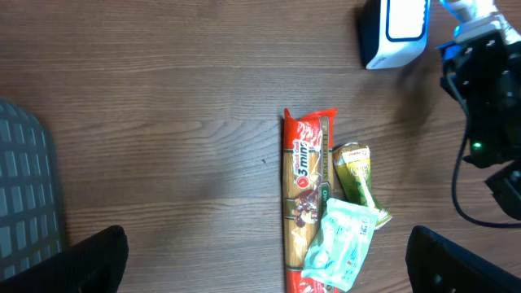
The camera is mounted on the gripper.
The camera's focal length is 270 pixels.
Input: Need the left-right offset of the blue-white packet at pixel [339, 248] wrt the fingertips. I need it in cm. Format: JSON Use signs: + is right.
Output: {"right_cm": 11.3}
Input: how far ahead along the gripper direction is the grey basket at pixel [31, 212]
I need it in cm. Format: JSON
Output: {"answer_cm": 15.5}
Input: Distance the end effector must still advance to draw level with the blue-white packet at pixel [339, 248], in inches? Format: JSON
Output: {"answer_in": 8.2}
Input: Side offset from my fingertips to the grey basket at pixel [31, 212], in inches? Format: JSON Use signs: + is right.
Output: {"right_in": -9.9}
